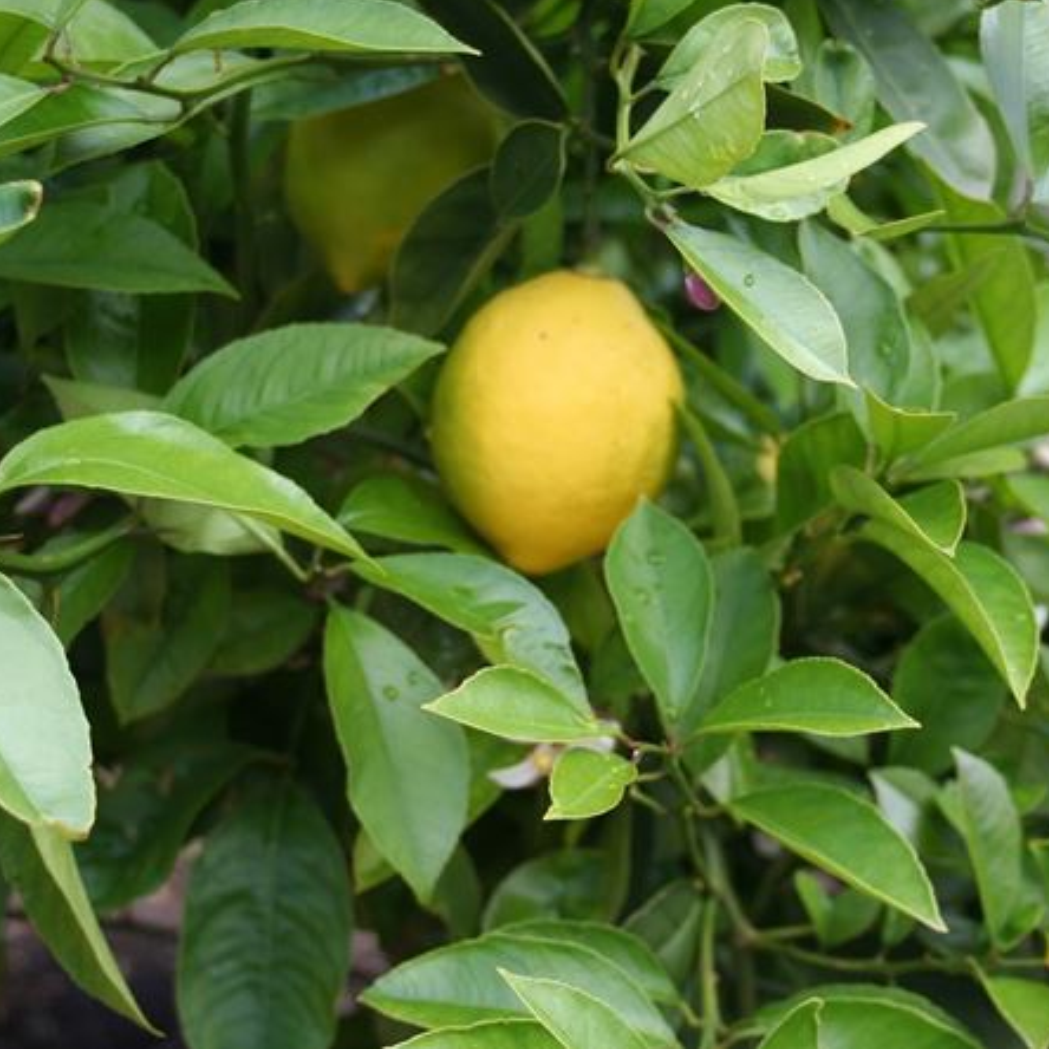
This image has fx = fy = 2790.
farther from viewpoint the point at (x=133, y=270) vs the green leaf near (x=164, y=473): point at (x=133, y=270)
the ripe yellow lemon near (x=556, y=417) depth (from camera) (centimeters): 74.4
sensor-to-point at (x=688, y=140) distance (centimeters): 64.7
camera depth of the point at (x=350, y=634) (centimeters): 74.2
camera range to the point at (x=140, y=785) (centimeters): 87.0
